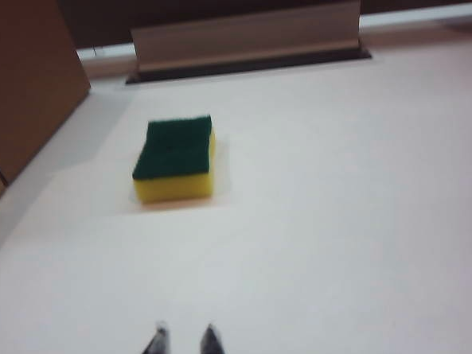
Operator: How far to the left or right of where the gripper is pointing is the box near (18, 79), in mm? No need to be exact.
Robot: left by 226 millimeters
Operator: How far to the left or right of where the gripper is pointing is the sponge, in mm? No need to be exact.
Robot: left by 41 millimeters
